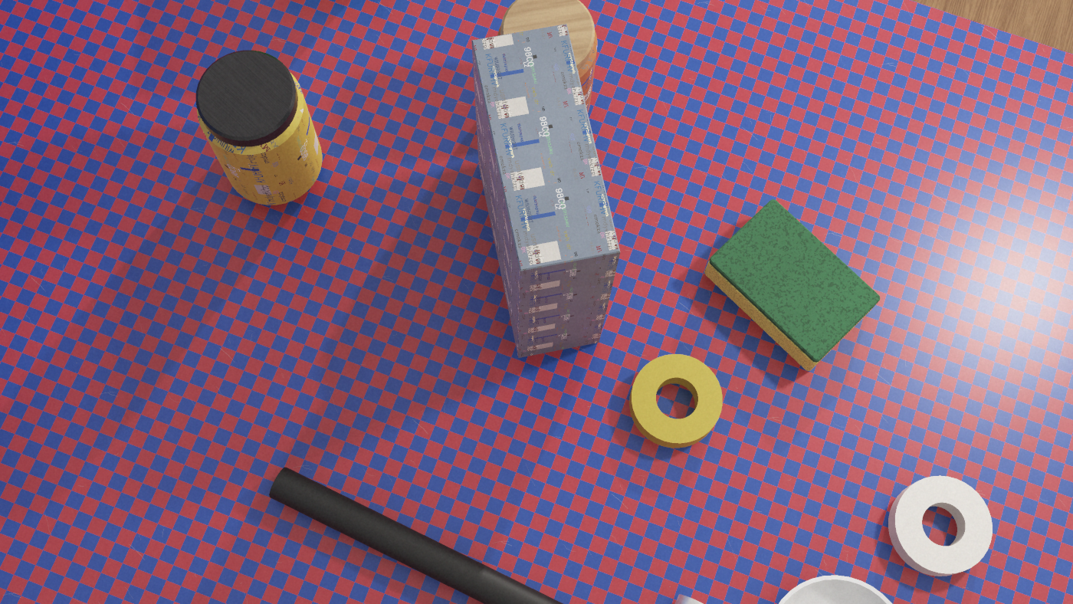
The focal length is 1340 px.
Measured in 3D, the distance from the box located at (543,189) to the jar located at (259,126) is 23.3 cm.
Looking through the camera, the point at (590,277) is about 87.5 cm away.
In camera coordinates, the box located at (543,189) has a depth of 84.7 cm.
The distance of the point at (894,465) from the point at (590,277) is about 30.9 cm.
